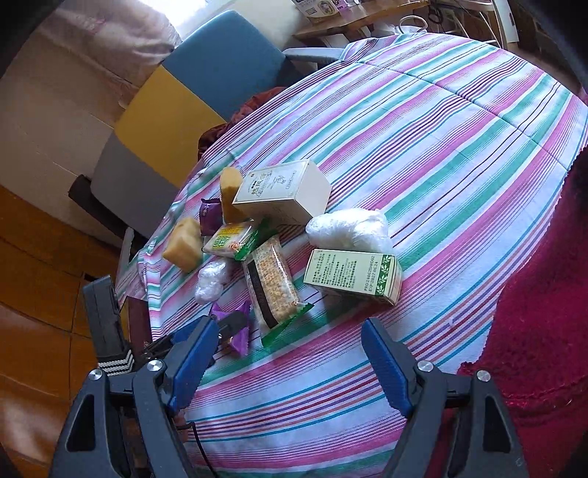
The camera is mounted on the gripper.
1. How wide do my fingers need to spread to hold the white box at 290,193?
Roughly 2.6 inches
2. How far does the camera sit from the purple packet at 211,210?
Roughly 12.6 inches
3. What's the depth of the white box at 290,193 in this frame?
Roughly 8.0 inches
